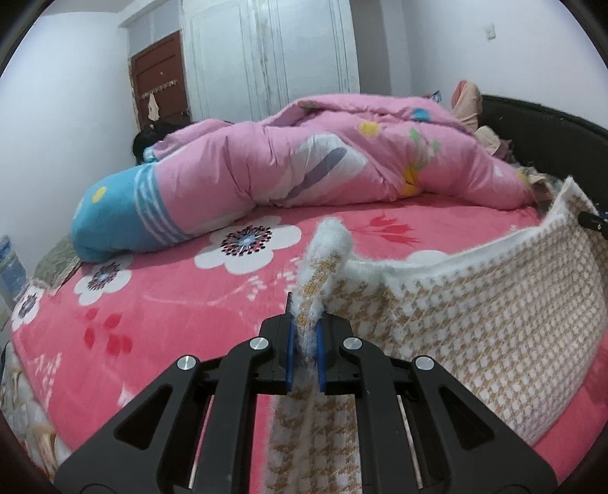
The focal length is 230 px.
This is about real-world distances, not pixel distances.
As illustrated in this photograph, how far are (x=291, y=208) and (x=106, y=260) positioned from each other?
613 millimetres

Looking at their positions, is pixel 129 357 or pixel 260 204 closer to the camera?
pixel 129 357

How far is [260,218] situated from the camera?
62.9 centimetres

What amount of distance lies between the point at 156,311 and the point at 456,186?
0.813 metres

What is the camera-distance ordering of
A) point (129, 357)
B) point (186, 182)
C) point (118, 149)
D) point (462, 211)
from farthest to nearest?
1. point (118, 149)
2. point (462, 211)
3. point (186, 182)
4. point (129, 357)

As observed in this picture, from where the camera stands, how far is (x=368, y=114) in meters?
0.593

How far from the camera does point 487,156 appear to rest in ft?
1.653

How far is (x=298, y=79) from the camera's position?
1746 millimetres

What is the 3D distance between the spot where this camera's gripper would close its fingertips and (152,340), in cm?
32.0

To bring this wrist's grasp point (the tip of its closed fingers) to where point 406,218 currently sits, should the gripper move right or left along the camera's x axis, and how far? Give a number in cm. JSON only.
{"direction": "right", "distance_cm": 25.2}

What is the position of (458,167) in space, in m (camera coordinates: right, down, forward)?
(0.430, -0.211, 0.530)

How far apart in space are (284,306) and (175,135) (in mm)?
689

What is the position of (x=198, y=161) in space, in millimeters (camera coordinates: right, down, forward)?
(-248, -187, 479)

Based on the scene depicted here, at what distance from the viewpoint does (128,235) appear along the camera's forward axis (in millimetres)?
473

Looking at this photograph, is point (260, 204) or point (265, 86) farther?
point (265, 86)

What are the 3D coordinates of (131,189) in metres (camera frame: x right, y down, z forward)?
(-0.424, -0.129, 0.443)

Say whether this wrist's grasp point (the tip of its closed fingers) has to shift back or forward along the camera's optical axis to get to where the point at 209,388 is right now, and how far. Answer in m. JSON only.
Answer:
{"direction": "back", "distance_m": 0.069}

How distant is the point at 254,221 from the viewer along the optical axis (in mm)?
616

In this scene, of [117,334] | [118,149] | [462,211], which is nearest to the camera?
[117,334]

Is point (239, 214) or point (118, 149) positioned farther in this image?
point (118, 149)

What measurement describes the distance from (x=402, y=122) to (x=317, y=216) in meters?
0.369

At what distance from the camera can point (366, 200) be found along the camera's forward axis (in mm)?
603

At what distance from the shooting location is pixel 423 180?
0.574m

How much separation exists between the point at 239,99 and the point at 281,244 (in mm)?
2039

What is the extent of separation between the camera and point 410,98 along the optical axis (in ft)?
2.058

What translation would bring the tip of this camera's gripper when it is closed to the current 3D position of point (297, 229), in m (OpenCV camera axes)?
(-0.018, -0.065, 0.420)

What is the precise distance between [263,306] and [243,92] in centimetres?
220.9
